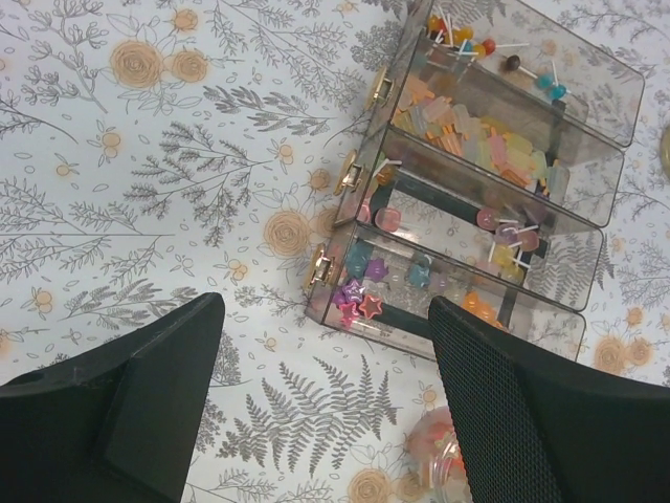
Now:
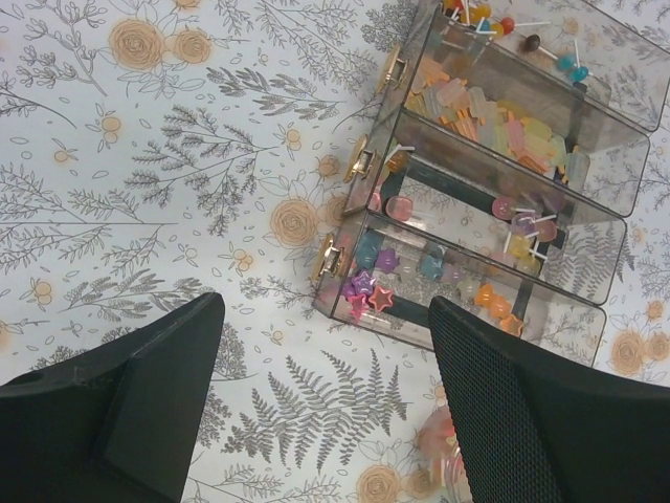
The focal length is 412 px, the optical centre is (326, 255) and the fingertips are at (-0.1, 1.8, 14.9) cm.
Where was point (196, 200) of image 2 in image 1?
[192, 212]
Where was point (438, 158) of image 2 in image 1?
[424, 172]
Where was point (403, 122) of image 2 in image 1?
[390, 137]
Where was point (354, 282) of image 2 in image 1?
[344, 290]
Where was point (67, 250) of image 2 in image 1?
[68, 261]
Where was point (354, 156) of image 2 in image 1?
[344, 170]
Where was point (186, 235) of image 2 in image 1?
[183, 245]
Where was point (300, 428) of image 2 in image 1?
[293, 432]
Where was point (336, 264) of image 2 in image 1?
[327, 273]
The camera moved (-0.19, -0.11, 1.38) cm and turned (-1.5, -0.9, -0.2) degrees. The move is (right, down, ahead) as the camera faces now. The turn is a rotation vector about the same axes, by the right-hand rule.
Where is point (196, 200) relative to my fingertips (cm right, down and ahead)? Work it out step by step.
Same point in image 1: (192, 212)
Lens distortion: small
Without the rotation = (192, 212) rotated by (1.5, 0.9, 0.2) degrees = (199, 201)
Shift in x = 199 − 196 = 3 px, too small to triangulate
Estimated depth ≈ 32.0 cm
Right of the camera = (x − centre x) × depth / focal length = (196 − 326) × 32.0 / 412 = -10.1 cm
Down from the camera = (y − centre y) × depth / focal length = (200 − 255) × 32.0 / 412 = -4.3 cm
Offset = (right, down, depth) − fingertips = (-10.1, -4.3, 32.0) − (-0.1, 1.8, 14.9) = (-10.0, -6.1, 17.1) cm
Would the fingertips close on that exact spot? no
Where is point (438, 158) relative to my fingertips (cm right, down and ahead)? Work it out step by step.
Same point in image 1: (424, 172)
Lens distortion: small
Without the rotation = (424, 172) rotated by (1.5, 0.9, 0.2) degrees = (432, 161)
Shift in x = 432 − 438 = -6 px, too small to triangulate
Estimated depth ≈ 36.1 cm
Right of the camera = (x − centre x) × depth / focal length = (438 − 326) × 36.1 / 412 = 9.8 cm
Down from the camera = (y − centre y) × depth / focal length = (158 − 255) × 36.1 / 412 = -8.5 cm
Offset = (right, down, depth) − fingertips = (9.8, -8.5, 36.1) − (-0.1, 1.8, 14.9) = (9.9, -10.3, 21.2) cm
Would the fingertips close on that exact spot? no
